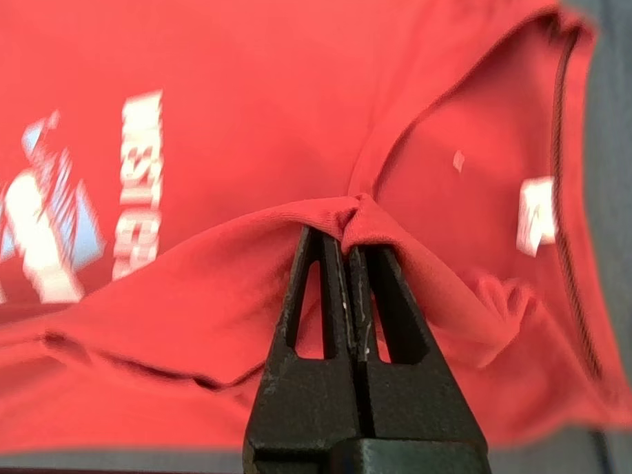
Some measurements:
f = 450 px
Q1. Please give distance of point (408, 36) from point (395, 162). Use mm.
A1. 63

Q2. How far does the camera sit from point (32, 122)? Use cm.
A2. 26.1

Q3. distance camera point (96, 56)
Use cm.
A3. 25.8

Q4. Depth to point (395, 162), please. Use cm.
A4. 21.3

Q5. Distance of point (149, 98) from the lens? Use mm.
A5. 249

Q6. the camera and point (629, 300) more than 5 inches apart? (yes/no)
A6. Yes.

